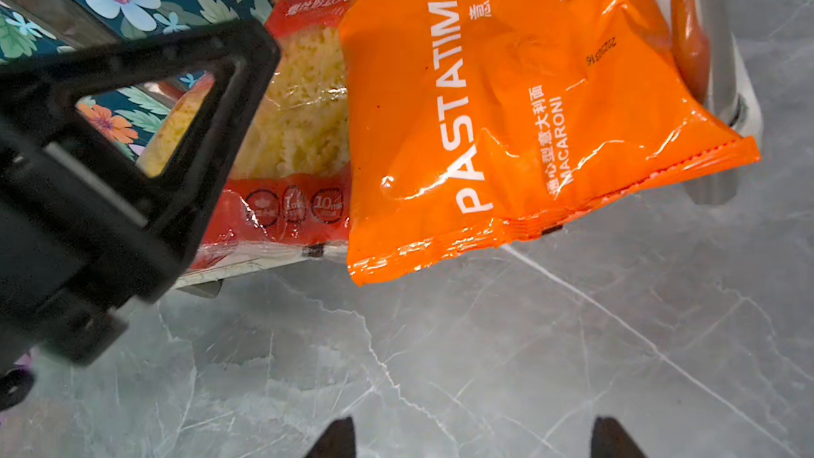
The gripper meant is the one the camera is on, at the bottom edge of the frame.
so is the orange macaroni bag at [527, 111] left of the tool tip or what No
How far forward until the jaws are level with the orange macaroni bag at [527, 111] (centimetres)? 12.4
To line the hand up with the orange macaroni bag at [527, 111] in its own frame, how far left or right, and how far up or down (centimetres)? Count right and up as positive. (2.9, 3.3)
